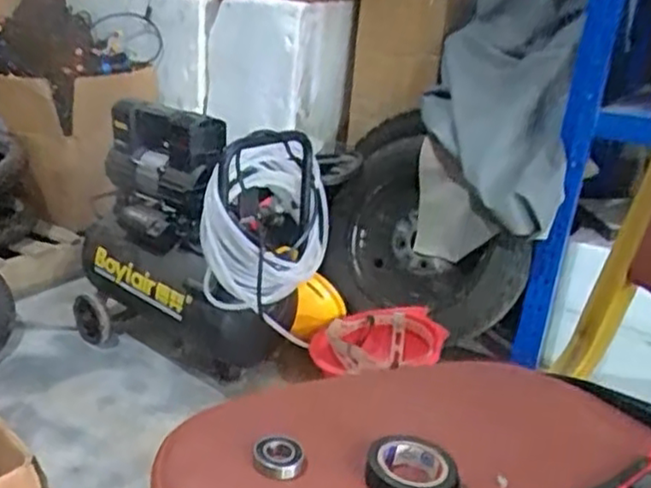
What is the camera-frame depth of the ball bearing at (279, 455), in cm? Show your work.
Edges: (252, 458), (306, 458)
Real size across the view ≈ 3.6 cm
Size in pixels = 306 − 252 = 54 px
Focal length ≈ 680 px
Distance = focal length × real size ÷ size in pixels = 680 × 3.6 ÷ 54 = 45.3 cm
